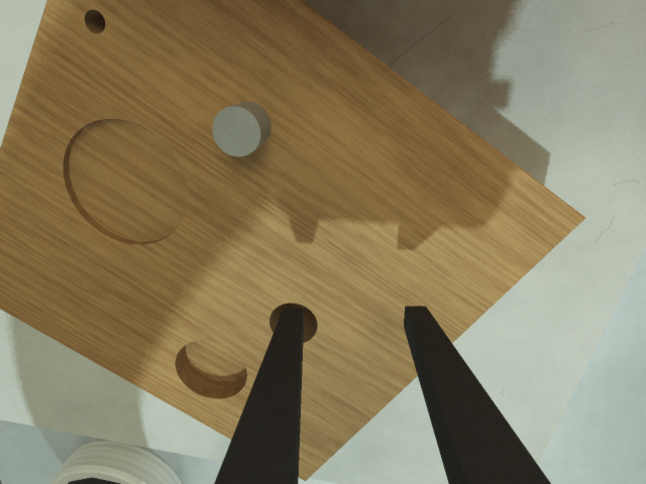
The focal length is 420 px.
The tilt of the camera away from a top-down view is 25 deg.
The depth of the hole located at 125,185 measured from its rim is 0.4 cm.
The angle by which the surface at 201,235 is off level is 0 deg.
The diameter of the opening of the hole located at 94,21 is 0.7 cm.
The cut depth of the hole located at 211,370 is 1.2 cm.
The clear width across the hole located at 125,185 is 5.1 cm.
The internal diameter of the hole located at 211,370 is 3.5 cm.
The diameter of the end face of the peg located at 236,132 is 1.6 cm.
